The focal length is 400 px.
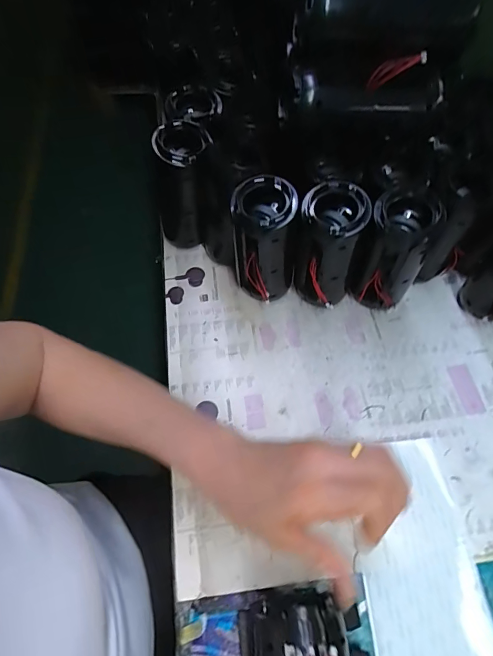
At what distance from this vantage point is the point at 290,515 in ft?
0.885

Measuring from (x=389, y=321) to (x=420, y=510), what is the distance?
0.673 feet

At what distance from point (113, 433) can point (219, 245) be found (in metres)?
0.257

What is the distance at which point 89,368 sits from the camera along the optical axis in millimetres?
368

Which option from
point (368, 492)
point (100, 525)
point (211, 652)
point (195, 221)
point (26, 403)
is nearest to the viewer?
point (368, 492)

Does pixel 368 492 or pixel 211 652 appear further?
pixel 211 652

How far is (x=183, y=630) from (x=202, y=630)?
1.5cm

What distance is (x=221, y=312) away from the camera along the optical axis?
476mm

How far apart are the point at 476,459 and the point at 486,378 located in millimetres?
91

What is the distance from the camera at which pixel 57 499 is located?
27.9 cm

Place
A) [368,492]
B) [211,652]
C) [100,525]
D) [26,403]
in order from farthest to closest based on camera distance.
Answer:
1. [100,525]
2. [26,403]
3. [211,652]
4. [368,492]

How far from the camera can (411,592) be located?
1.092 feet

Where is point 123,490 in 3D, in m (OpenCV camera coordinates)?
(-0.174, 0.230, 0.570)

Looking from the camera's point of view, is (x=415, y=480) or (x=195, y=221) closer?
(x=415, y=480)

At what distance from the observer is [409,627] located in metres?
0.322

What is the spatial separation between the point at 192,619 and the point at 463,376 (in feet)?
1.153

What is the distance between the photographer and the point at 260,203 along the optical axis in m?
0.390

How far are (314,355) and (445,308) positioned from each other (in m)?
0.173

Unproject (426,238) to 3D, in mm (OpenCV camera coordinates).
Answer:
(159, -79, 356)

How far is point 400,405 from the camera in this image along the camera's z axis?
418 millimetres

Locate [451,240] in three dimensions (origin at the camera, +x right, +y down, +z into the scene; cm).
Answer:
(20.9, -8.9, 41.1)

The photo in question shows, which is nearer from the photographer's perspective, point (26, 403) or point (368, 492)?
point (368, 492)

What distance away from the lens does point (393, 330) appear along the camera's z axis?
467mm
